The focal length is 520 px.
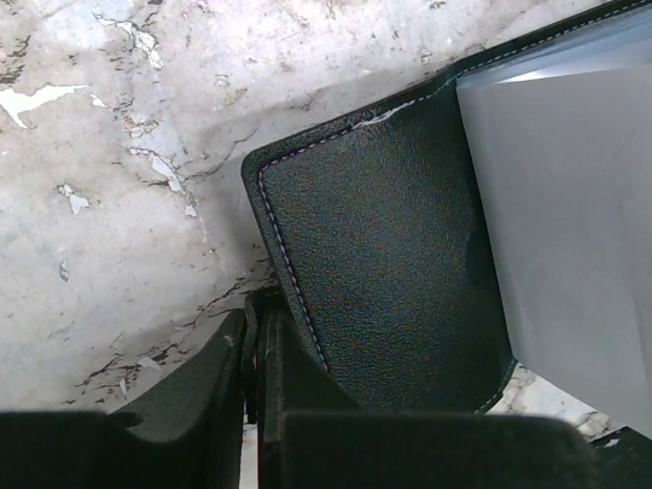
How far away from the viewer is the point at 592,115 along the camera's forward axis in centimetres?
12.2

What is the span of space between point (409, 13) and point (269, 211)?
69 millimetres

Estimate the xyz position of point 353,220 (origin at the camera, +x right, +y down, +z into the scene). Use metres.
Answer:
(0.008, -0.007, 0.153)

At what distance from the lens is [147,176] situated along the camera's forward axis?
135mm

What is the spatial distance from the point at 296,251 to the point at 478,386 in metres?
0.083

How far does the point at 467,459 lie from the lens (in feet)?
0.107

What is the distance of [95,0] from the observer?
12.2cm

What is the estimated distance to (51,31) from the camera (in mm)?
120

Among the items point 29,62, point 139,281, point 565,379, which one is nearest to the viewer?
point 29,62

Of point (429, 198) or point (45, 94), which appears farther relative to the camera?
point (429, 198)

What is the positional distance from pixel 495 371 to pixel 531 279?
0.131 feet

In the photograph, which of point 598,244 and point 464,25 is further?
point 464,25

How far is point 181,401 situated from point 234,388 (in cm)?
1.0

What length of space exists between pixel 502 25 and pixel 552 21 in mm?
18

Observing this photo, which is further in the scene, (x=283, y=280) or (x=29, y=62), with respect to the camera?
(x=283, y=280)

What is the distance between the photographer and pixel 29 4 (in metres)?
0.117

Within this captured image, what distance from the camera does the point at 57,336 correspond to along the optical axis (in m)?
0.135

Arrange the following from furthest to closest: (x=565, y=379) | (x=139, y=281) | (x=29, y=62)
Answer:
1. (x=565, y=379)
2. (x=139, y=281)
3. (x=29, y=62)

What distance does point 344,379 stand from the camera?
6.42 inches

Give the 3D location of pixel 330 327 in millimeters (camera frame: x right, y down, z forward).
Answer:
(1, 25, 157)

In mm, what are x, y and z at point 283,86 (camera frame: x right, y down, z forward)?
(-12, -43, 143)

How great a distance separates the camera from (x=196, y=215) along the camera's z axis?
142 mm

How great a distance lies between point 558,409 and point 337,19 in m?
0.165
